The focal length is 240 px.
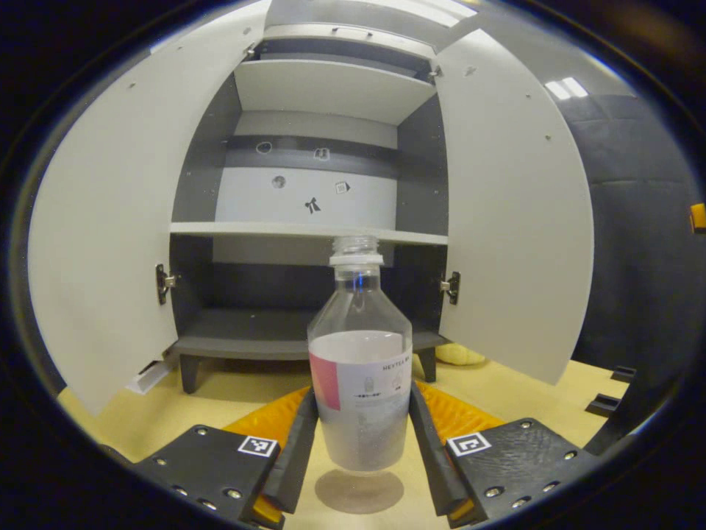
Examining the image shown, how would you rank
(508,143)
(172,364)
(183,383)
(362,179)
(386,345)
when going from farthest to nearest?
(362,179)
(172,364)
(183,383)
(508,143)
(386,345)

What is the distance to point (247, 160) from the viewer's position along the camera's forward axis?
0.546 meters

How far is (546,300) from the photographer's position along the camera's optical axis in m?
0.202

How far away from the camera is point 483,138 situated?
0.289 m

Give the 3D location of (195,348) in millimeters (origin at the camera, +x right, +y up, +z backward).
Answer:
(-239, -142, -277)

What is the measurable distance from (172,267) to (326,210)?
0.427 meters

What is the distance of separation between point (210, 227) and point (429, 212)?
0.427 m

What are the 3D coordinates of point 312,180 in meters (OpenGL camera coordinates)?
(-0.112, 0.262, -0.602)

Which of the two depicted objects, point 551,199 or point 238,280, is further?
point 238,280

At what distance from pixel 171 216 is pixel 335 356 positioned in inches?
14.02

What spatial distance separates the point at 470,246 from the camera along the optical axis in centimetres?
33.8

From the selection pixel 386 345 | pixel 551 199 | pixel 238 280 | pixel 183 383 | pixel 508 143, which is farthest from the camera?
pixel 238 280

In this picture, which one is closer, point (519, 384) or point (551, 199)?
point (551, 199)

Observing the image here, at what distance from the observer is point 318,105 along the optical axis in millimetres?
535

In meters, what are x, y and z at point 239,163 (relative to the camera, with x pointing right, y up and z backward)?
(-0.315, 0.321, -0.541)

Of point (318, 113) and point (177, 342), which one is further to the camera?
point (318, 113)

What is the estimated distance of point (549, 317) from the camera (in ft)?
0.638

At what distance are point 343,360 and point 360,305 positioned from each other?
0.031 m

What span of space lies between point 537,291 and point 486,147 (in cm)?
25.8

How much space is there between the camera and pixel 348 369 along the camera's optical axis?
0.099 m

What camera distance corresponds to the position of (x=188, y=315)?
1.179 ft

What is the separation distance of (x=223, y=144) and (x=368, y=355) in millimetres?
649

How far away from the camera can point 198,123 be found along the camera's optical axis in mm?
286
